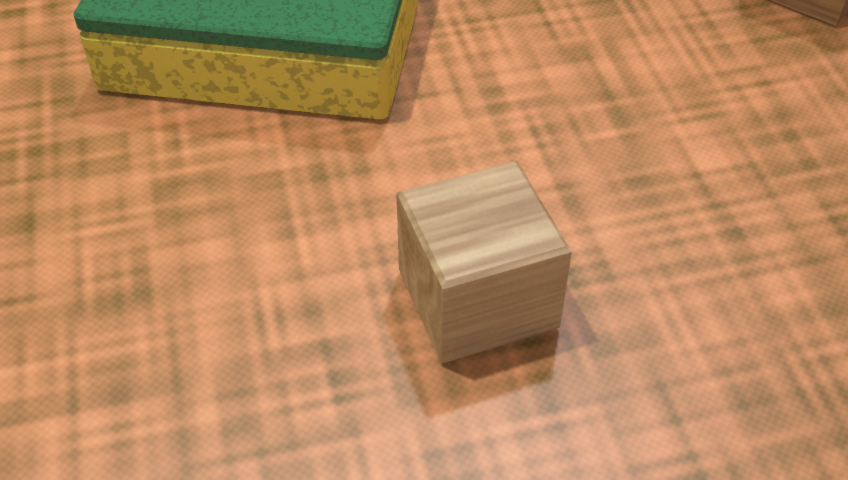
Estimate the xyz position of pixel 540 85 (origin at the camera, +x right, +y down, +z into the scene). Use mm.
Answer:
(34, -45, 313)

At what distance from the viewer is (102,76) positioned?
1.001ft

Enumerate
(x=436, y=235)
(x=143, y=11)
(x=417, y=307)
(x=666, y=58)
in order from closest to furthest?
(x=436, y=235)
(x=417, y=307)
(x=143, y=11)
(x=666, y=58)

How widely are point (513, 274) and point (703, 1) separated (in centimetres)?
15.3

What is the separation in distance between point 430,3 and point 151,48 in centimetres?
9.2

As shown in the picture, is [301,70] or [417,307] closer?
[417,307]

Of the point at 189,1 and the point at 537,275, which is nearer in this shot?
the point at 537,275

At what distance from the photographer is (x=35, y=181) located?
28.8 centimetres

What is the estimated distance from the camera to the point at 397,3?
0.294 metres

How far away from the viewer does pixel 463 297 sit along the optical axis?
23.1 cm

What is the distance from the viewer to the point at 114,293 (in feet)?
0.863

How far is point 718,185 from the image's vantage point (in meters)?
0.286

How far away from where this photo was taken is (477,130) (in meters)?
0.301

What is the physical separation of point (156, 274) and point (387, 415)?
0.072 m

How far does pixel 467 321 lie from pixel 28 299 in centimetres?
11.0

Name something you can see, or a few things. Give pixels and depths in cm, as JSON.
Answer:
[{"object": "cube", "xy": [481, 260], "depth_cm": 23.0}]

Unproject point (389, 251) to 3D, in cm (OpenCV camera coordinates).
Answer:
(-0.9, 0.3, 27.2)

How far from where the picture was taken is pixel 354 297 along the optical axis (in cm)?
26.2
